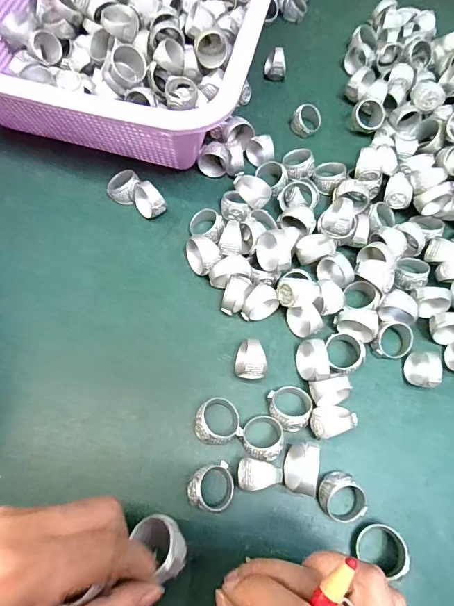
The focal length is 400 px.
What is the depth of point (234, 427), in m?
0.232
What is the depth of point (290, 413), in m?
0.239
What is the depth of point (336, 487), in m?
0.221
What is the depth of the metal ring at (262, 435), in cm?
23.9
